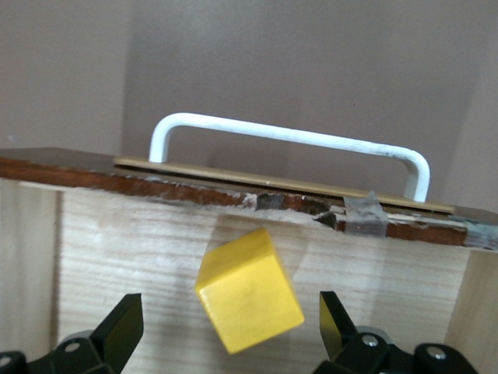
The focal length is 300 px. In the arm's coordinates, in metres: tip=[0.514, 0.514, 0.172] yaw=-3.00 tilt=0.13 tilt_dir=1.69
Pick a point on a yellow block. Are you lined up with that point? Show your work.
Yellow block: at (247, 291)
Where the gripper would land: (231, 295)
Error right in the picture ≈ 0.009 m
Error up in the picture ≈ 0.002 m
Picture right, in the arm's axes = (cos(yaw), sin(yaw)) = (cos(-3.00), sin(-3.00)) = (-0.990, -0.141)
Picture up, in the arm's axes = (-sin(yaw), cos(yaw)) = (0.141, -0.990)
Move = error right · picture right + error up · picture up = 0.009 · (-0.990, -0.141) + 0.002 · (0.141, -0.990) = (-0.009, -0.003) m
New position = tip + move = (0.514, 0.514) + (-0.009, -0.003) = (0.505, 0.511) m
Length of the move = √((-0.009)² + (-0.003)²) = 0.009 m
Lined up (within 0.02 m)? 0.009 < 0.02, so yes
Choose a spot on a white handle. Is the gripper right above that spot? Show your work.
White handle: at (290, 135)
Where the gripper would land: (231, 295)
Error right in the picture ≈ 0.034 m
Error up in the picture ≈ 0.084 m
Picture right, in the arm's axes = (cos(yaw), sin(yaw)) = (cos(-3.00), sin(-3.00)) = (-0.990, -0.141)
Picture up, in the arm's axes = (-sin(yaw), cos(yaw)) = (0.141, -0.990)
Move = error right · picture right + error up · picture up = 0.034 · (-0.990, -0.141) + 0.084 · (0.141, -0.990) = (-0.022, -0.088) m
New position = tip + move = (0.514, 0.514) + (-0.022, -0.088) = (0.492, 0.426) m
Length of the move = √((-0.022)² + (-0.088)²) = 0.091 m
Lined up (within 0.02 m)? 0.091 ≥ 0.02, so no
